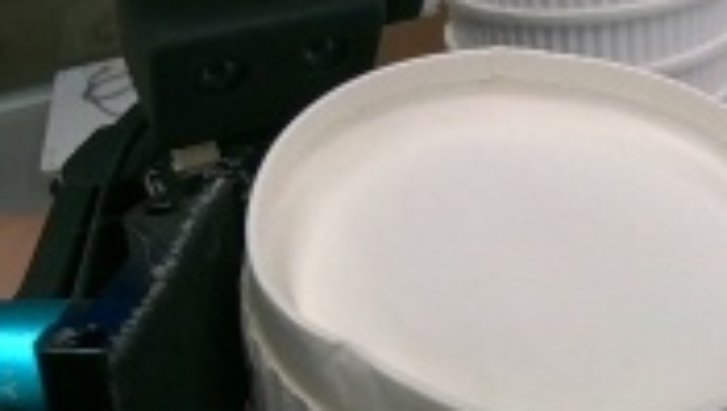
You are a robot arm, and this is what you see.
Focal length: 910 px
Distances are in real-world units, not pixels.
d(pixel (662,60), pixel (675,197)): 12.5 centimetres
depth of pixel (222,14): 16.4 centimetres
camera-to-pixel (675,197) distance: 9.4 centimetres
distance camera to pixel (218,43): 16.3 centimetres
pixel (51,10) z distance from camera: 261.9 centimetres
